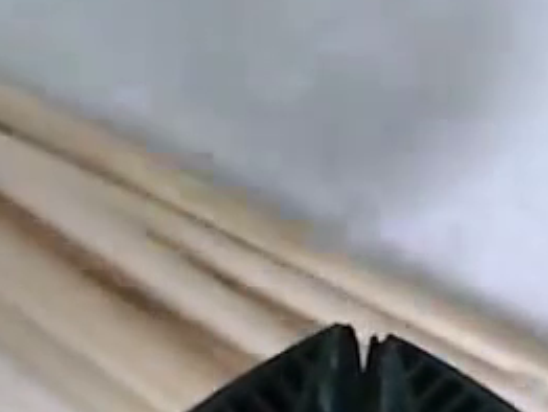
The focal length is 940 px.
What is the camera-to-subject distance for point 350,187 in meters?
0.146

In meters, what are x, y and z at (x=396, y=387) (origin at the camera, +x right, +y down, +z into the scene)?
(0.015, 0.023, 0.119)

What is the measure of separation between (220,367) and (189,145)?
37mm

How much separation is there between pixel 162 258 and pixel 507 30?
0.209ft

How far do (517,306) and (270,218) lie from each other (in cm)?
4.2

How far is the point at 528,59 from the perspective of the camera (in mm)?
138

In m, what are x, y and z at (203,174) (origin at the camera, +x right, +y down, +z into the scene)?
(-0.011, -0.005, 0.147)

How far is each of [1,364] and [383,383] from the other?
70 mm

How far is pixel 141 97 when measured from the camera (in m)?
0.145

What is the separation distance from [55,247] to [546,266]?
0.254 feet

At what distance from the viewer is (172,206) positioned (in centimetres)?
14.9

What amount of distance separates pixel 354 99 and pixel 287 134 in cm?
1.2

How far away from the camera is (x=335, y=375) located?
121 millimetres

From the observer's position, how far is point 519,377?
0.151 m

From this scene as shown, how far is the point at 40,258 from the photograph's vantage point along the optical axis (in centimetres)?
15.4

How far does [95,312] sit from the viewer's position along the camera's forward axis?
15.5 cm

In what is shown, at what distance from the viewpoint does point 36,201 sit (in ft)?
0.497

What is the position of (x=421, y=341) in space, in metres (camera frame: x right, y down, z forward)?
(0.024, 0.022, 0.151)
